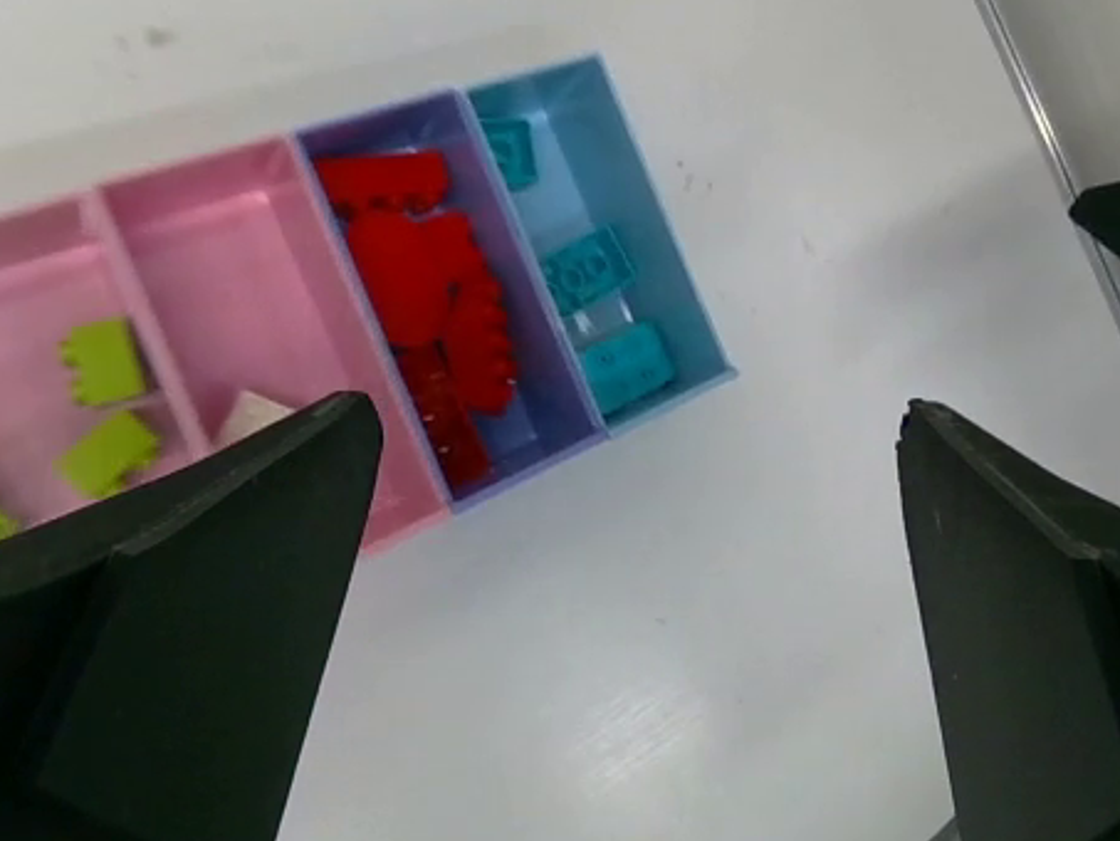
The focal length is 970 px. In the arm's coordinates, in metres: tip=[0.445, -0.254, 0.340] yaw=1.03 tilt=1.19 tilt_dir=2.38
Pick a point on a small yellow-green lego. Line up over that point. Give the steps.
Small yellow-green lego: pixel (102, 350)
Spot straight below the gripper: (306, 507)
Gap right in the image ~ -0.085 m
Gap up in the image ~ 0.055 m
Image right, in the arm's axes = (cos(yaw), sin(yaw)) = (cos(1.03), sin(1.03)) = (0.515, 0.857)
Image up, in the arm's axes = (-sin(yaw), cos(yaw)) = (-0.857, 0.515)
Move = gap right * image right + gap up * image up = -0.085 * (0.515, 0.857) + 0.055 * (-0.857, 0.515) = (-0.091, -0.045) m
New position = tip + move = (0.445, -0.254) + (-0.091, -0.045) = (0.354, -0.299) m
Distance to move = sqrt((-0.091)**2 + (-0.045)**2) = 0.102 m
Lined up before moving (within 0.02 m)? 0.102 >= 0.02, so no
